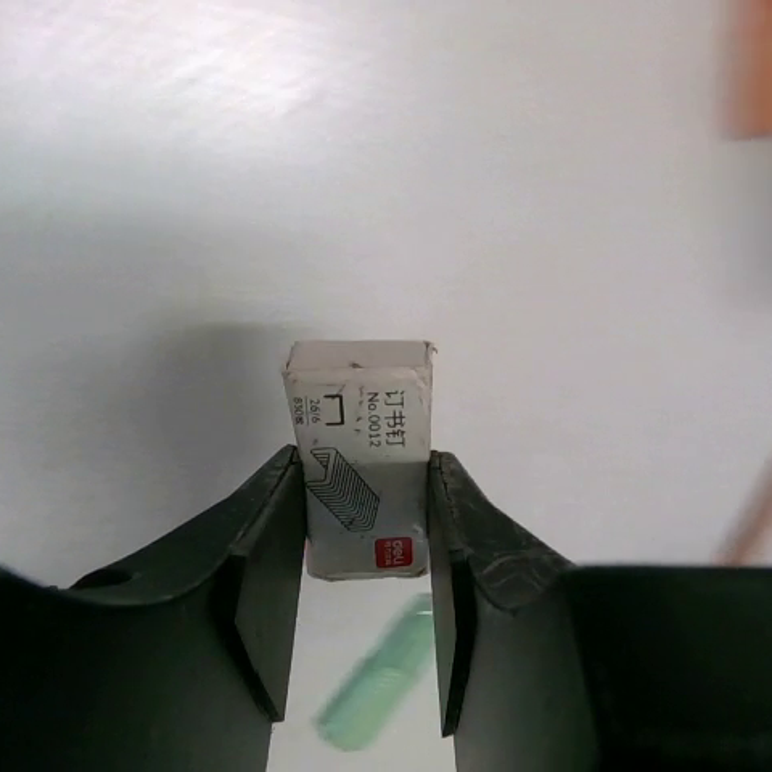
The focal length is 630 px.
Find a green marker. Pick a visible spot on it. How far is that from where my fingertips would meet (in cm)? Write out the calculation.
Where the fingertips would meet: at (368, 463), depth: about 14.9 cm
Green marker: at (351, 719), depth: about 28.9 cm
Forward = object depth - fingertip depth = 28.9 - 14.9 = 14.0 cm
Right of the fingertips: about -1.3 cm
Down from the fingertips: about 13.4 cm
Distance = sqrt(forward^2 + right^2 + down^2) = sqrt(14.0^2 + (-1.3)^2 + 13.4^2) = 19.4 cm
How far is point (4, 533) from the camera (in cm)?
21.2
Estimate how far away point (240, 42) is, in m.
0.184
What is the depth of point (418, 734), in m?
0.316
